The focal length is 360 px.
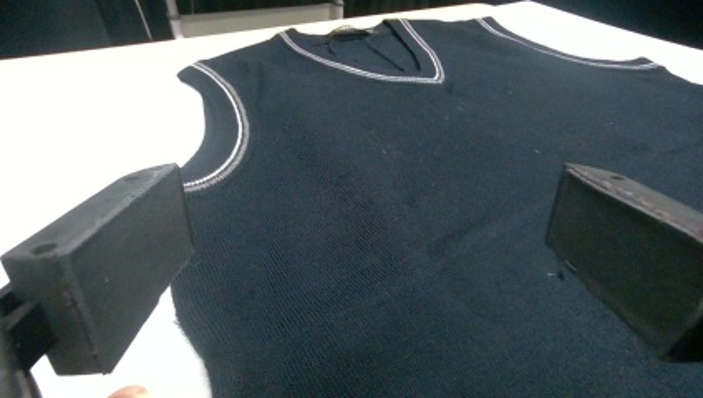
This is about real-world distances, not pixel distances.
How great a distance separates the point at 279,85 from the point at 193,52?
13.7 centimetres

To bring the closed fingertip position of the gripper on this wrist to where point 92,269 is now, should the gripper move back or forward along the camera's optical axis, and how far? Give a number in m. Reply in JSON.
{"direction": "back", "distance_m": 0.051}

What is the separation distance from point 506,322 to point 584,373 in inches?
1.18

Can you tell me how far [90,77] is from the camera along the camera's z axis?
31.0 centimetres

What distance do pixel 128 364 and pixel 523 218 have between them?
19.2 centimetres

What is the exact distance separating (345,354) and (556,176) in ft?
0.578

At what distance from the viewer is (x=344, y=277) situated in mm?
156

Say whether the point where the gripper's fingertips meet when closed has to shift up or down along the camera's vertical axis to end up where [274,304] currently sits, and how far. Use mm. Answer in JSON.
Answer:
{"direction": "down", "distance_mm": 47}

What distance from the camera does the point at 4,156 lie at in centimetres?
21.8

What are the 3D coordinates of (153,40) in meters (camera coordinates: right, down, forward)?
(-0.794, -0.636, 1.429)

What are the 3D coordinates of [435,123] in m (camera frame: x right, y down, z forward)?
(0.062, -0.057, 0.270)

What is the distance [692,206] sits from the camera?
209mm

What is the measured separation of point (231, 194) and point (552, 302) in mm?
161

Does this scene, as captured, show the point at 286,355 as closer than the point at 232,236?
Yes

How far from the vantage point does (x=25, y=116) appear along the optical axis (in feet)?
0.832

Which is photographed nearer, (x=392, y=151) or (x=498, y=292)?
(x=498, y=292)

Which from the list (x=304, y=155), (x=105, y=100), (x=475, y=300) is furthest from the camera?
(x=105, y=100)

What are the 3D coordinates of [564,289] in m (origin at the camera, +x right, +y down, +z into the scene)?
(0.094, 0.040, 0.159)

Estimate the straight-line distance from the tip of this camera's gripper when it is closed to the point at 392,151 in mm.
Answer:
133

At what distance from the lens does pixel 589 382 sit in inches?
5.00

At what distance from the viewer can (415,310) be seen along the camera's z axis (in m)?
0.146

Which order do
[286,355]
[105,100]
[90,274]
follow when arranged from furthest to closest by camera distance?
[105,100], [286,355], [90,274]

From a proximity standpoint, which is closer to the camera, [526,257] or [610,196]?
[610,196]

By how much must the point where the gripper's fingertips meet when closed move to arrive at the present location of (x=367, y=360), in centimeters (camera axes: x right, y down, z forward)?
(0.1, 6.2, 2.0)

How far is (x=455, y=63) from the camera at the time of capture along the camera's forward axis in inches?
13.94

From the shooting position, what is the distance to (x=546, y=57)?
1.239 ft

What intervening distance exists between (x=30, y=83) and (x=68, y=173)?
155mm
